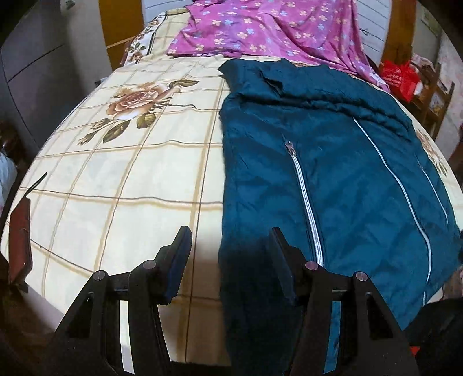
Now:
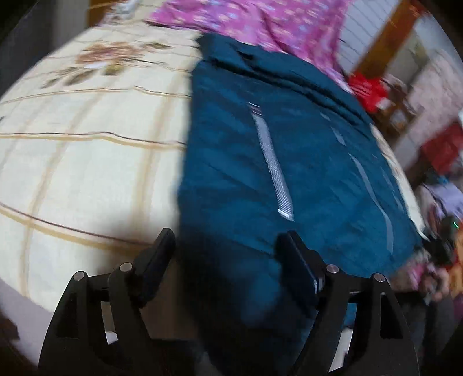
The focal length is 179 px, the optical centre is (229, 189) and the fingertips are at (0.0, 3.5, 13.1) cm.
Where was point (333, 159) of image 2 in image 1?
[371, 187]
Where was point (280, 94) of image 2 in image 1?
[312, 119]
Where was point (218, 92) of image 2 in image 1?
[249, 136]
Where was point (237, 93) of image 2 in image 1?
[268, 131]
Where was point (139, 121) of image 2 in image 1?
[180, 181]
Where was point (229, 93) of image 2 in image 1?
[261, 134]
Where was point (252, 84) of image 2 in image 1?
[282, 114]
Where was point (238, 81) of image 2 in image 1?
[268, 116]
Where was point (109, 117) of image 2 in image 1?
[151, 179]
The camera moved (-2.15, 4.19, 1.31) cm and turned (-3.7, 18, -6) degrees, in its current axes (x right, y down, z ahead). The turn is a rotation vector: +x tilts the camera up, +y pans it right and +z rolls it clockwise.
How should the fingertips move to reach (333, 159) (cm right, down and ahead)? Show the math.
Match in image 1: (371, 187)
Lens distortion: too large to triangulate
Depth by eye ≈ 20.8 cm
Right of the camera ≈ 14.0 cm
Down from the camera ≈ -4.0 cm
Offset = (right, down, depth) - fingertips = (14.0, -4.0, 20.8) - (0.0, 3.5, 13.1) = (14.0, -7.5, 7.7) cm
Between the fingers? no
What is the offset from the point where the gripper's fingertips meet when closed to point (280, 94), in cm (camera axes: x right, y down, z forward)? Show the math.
Match in image 1: (312, 119)
Lens distortion: too large to triangulate
Depth by eye ≈ 26.8 cm
Right of the camera ≈ 8.8 cm
Down from the camera ≈ -16.3 cm
Offset = (right, down, depth) - fingertips = (8.8, -16.3, 26.8) - (0.0, 3.5, 13.1) = (8.8, -19.8, 13.7) cm
Between the fingers? no
